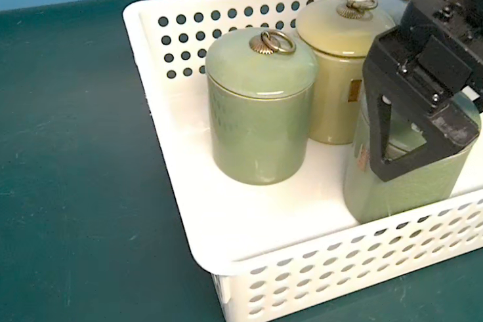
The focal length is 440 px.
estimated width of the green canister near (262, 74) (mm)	71
